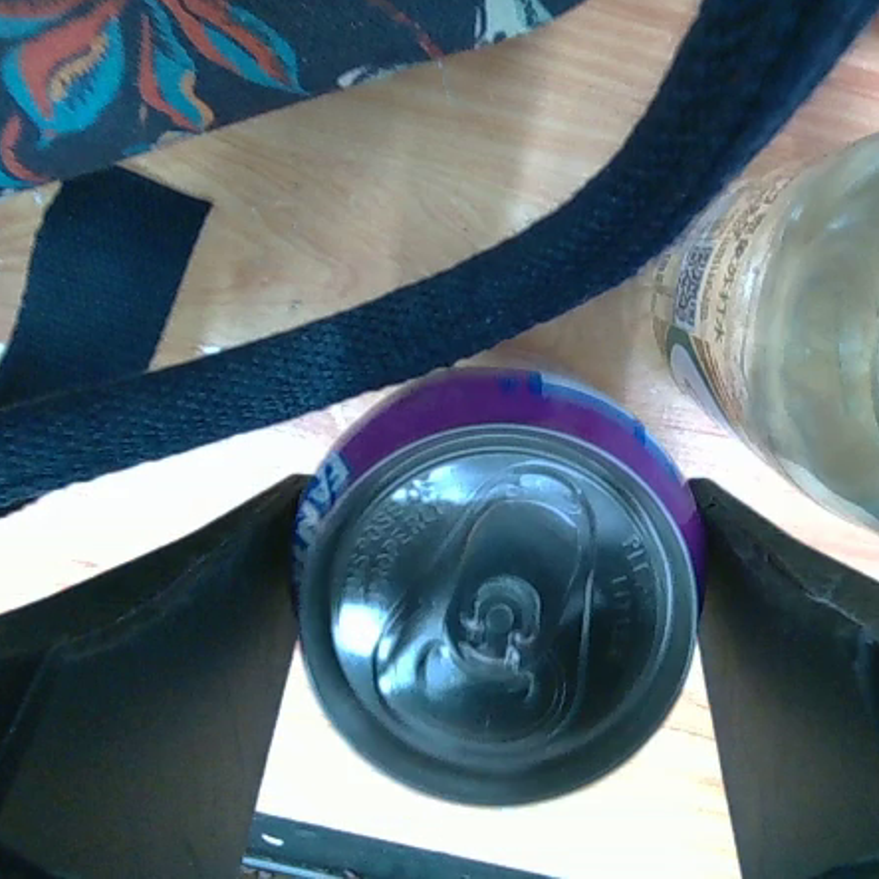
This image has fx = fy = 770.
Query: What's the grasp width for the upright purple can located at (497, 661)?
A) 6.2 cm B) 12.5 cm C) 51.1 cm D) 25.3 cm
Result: A
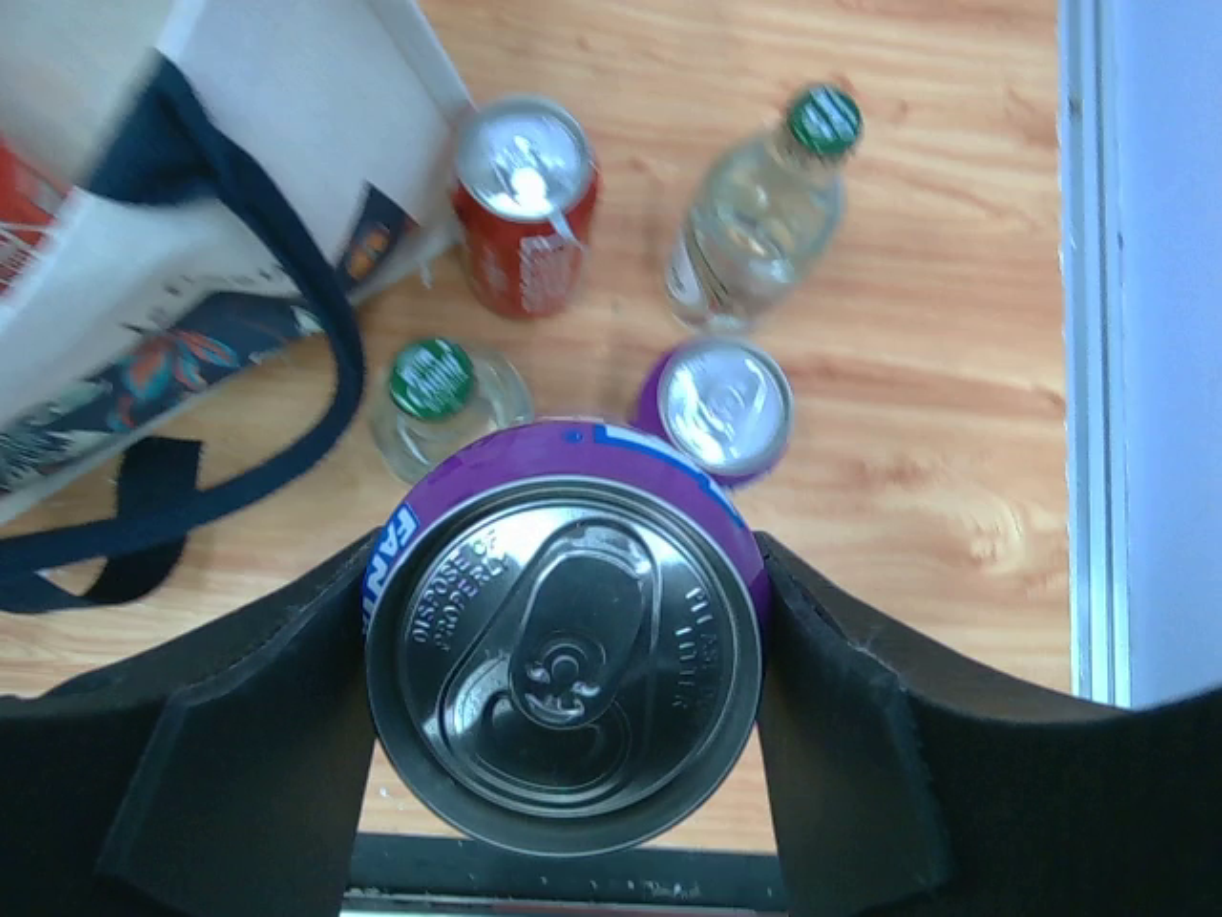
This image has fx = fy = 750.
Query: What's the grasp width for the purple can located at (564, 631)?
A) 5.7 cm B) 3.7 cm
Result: A
